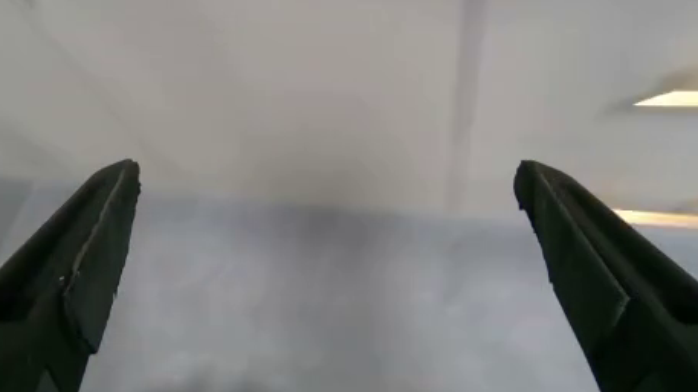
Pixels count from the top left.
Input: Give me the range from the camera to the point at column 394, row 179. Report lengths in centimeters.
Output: 63.0 cm
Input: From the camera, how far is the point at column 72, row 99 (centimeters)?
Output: 55.3 cm
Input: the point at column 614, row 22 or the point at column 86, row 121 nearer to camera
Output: the point at column 614, row 22
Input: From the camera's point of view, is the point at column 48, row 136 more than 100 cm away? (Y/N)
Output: N
